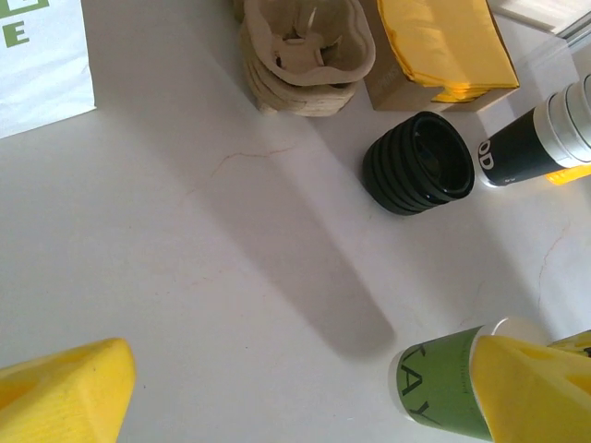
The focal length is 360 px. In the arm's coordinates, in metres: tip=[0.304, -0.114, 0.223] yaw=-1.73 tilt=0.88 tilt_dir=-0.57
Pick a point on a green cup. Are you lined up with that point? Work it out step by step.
Green cup: pixel (431, 391)
Going straight down, the gripper lands at: (181, 352)
Error right in the picture: about 0.174 m
Error up in the picture: about -0.031 m
Picture right, in the arm's axes = (cos(yaw), sin(yaw)) = (cos(-1.73), sin(-1.73)) = (-0.159, -0.987)
Picture up, in the arm's axes = (-sin(yaw), cos(yaw)) = (0.987, -0.159)
Move = error right * picture right + error up * picture up = 0.174 * (-0.159, -0.987) + (-0.031) * (0.987, -0.159) = (-0.058, -0.167) m
New position = tip + move = (0.304, -0.114) + (-0.058, -0.167) = (0.246, -0.281) m
Length of the move = sqrt((-0.058)^2 + (-0.167)^2) = 0.177 m
Lined up (within 0.02 m)? 0.177 >= 0.02, so no
